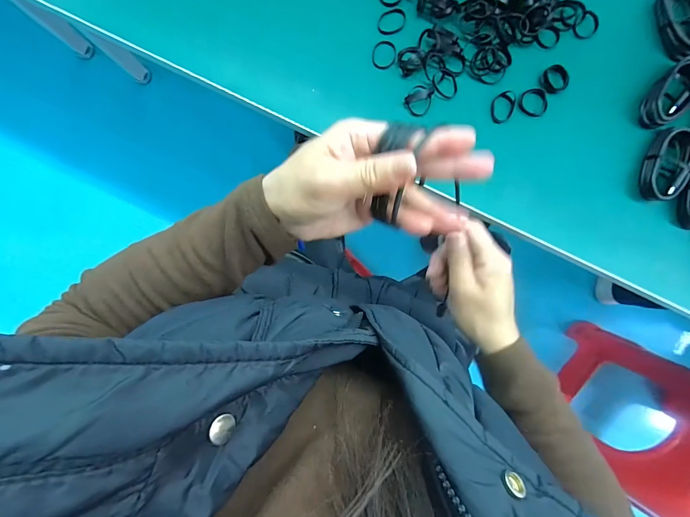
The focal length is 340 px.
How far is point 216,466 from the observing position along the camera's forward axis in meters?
0.122

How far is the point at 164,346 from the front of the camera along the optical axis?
0.098 m

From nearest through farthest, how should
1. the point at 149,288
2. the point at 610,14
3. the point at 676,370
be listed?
the point at 149,288 < the point at 610,14 < the point at 676,370

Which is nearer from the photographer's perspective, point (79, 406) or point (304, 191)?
point (79, 406)

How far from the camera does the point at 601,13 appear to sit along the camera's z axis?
345mm

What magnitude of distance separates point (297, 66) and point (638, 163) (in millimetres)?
365

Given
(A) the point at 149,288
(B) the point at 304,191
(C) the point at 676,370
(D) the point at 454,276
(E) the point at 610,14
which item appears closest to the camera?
(B) the point at 304,191

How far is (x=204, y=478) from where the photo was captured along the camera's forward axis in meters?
0.118

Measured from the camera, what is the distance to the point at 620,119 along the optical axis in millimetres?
354

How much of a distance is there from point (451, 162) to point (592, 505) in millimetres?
281

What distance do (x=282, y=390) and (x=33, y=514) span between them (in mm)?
83

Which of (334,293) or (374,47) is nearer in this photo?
(374,47)

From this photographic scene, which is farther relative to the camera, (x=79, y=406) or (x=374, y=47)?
(x=374, y=47)

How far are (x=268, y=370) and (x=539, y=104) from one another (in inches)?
14.70

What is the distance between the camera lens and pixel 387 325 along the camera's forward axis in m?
0.226

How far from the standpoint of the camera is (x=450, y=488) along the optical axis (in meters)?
0.148

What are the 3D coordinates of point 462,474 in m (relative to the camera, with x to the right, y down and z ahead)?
(0.051, 0.094, 0.150)

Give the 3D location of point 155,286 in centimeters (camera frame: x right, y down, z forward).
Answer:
(-14.5, 2.1, 26.2)

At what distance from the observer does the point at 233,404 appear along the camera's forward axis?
0.427ft

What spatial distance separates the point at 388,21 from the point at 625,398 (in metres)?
1.245

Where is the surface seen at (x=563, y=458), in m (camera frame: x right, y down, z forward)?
(0.174, 0.159, 0.274)

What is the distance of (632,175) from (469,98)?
0.190m

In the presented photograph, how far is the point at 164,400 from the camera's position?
95mm
